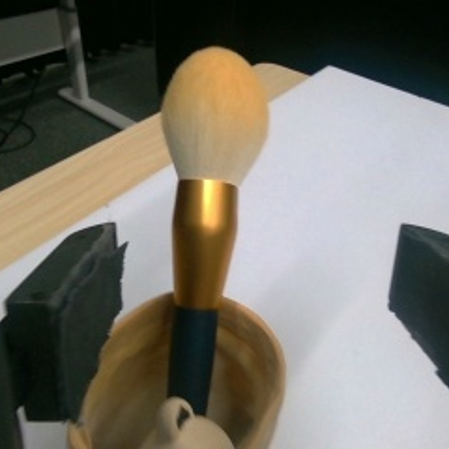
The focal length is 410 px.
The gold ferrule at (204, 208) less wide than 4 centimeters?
Yes
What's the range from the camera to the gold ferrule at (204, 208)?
13.5 centimeters
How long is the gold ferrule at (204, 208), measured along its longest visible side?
4.5 centimeters
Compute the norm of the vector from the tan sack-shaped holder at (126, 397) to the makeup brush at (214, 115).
10.9 centimeters
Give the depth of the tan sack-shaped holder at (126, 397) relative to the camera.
15.4 centimeters
